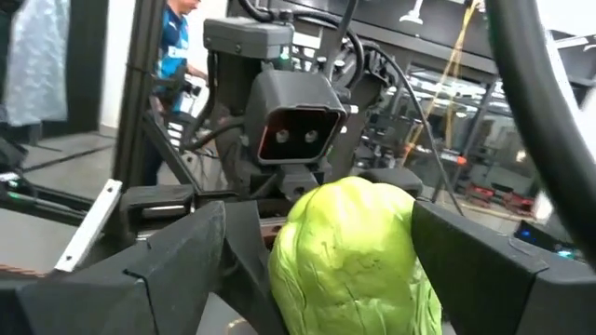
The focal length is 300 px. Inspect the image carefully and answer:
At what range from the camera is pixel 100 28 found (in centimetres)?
309.0

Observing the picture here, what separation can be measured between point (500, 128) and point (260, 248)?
4.776 meters

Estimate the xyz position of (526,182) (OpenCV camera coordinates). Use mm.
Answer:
(3172, 247, 4130)

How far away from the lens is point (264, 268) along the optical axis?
0.134m

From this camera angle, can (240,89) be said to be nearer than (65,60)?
Yes

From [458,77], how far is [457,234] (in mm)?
4338

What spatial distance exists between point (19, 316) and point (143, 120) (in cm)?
51.6

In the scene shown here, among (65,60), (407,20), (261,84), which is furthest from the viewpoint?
(407,20)

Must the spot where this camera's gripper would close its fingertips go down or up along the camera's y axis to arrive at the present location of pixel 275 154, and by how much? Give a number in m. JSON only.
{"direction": "up", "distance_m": 0.024}

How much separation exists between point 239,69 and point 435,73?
4079 mm

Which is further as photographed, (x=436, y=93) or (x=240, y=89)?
(x=436, y=93)

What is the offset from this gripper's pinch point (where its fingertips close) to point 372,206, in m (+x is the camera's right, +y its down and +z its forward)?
(0.015, -0.005, -0.008)

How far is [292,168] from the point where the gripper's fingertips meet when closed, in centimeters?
8.1

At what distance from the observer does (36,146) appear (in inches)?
110.72

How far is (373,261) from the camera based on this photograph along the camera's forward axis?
93mm

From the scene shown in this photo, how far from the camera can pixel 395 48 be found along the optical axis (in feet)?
11.993

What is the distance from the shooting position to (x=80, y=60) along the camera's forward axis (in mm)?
2986

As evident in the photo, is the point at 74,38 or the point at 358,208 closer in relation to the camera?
the point at 358,208

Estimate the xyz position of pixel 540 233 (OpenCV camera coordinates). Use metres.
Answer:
(2.263, 0.632, 2.775)

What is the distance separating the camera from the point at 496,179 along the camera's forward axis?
4136 millimetres

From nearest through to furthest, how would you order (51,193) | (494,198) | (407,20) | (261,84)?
(261,84), (51,193), (407,20), (494,198)

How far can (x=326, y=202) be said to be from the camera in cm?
10.2

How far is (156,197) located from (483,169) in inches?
187.42

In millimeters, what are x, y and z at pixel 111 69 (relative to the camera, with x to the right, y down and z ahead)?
(-2081, -1076, 3382)

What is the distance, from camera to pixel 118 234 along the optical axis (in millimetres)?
539

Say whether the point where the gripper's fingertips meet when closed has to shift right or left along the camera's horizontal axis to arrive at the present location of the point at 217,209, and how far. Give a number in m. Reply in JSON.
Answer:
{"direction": "left", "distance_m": 0.036}

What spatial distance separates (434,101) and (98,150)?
3.937 metres
